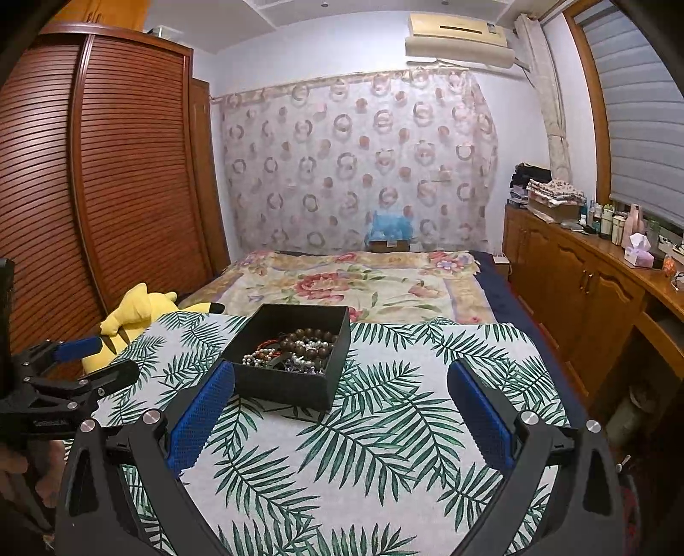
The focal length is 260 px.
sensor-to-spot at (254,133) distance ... 1.9 m
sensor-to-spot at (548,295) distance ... 1.2 m
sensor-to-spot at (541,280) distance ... 1.3 m
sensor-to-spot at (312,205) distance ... 2.1 m
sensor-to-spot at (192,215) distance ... 1.2 m
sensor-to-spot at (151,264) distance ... 1.0 m
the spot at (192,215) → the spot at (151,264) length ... 0.4 m
